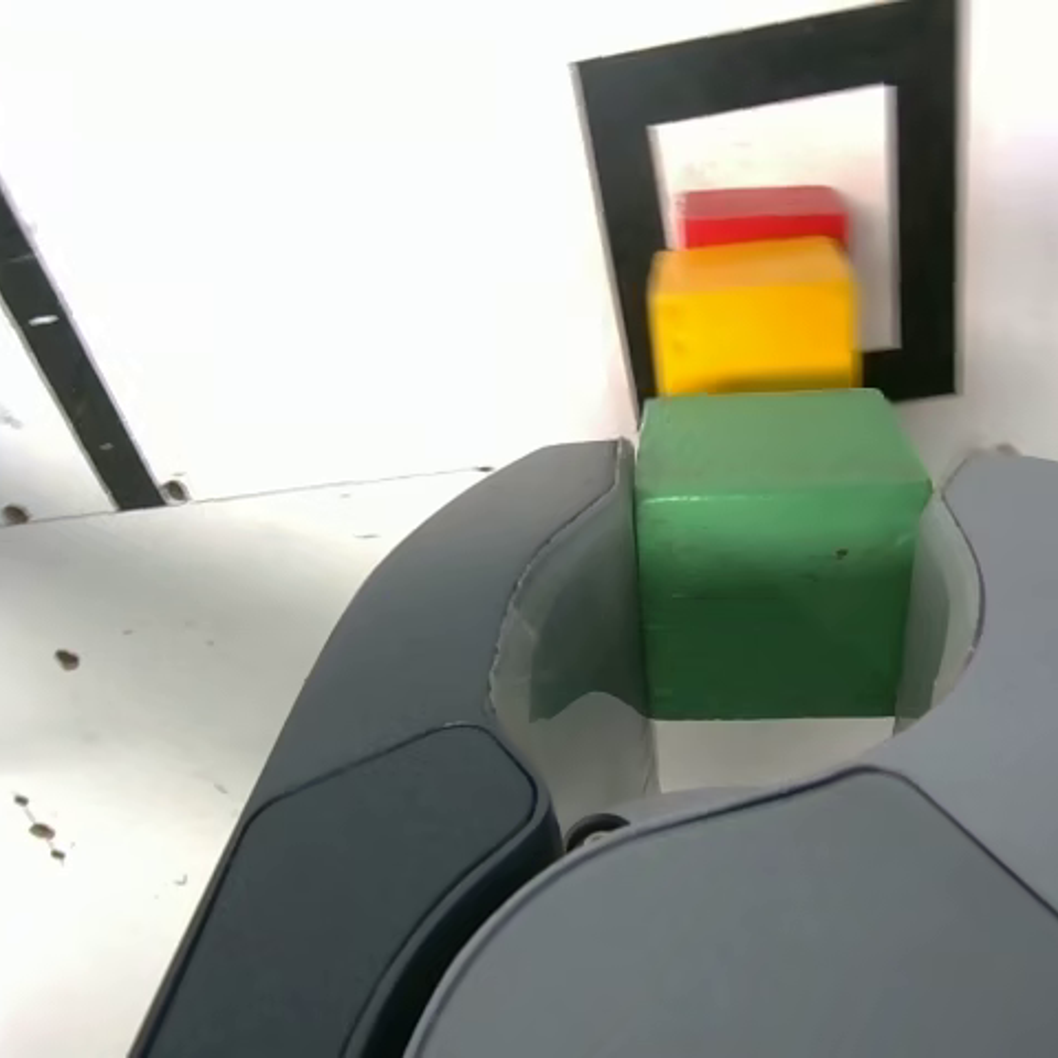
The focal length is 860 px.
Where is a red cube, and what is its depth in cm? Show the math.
Pixel: (732, 214)
Edges: (677, 216), (847, 218)
Span in the image = sqrt((847 - 677)^2 + (218 - 216)^2) = 170 px
Physical span: about 3.9 cm
Distance = focal length * physical span / span in the image = 860 * 3.9 / 170 = 19.7 cm
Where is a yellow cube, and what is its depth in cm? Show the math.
Pixel: (748, 314)
Edges: (651, 320), (854, 311)
Span in the image = sqrt((854 - 651)^2 + (320 - 311)^2) = 203 px
Physical span: about 4.0 cm
Distance = focal length * physical span / span in the image = 860 * 4.0 / 203 = 16.9 cm
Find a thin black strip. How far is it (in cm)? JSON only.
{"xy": [131, 479], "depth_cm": 29.6}
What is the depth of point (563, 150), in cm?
23.2
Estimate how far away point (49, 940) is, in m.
0.447
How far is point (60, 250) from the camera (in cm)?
25.6
